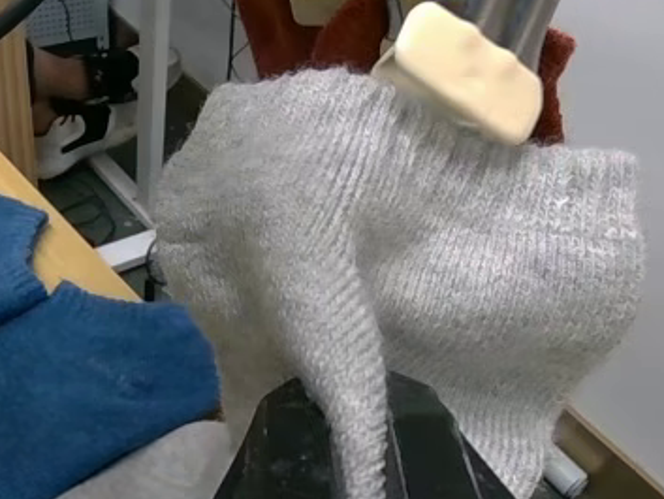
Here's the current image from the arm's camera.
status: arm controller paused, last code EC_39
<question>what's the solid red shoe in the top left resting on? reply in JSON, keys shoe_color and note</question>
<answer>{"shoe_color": "white and black", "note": "The shoe in the top left isn't solid red; it's on the dark floor near a white table leg."}</answer>
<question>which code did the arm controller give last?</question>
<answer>The last code was EC_39.</answer>
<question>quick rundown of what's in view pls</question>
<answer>A light grey knit piece fills the middle of the view, with black gripper fingers at the bottom and a cream-coloured pad on a metal part at the top. Blue fabric and another pale grey cloth are on the left by a wooden table edge, and some rust-red fabric shows behind. A person's foot and a white table leg are in the top left.</answer>
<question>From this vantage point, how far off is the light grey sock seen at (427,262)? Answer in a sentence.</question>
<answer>It's roughly 9.5 centimetres from the lens.</answer>
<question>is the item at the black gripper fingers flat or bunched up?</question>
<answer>bunched up</answer>
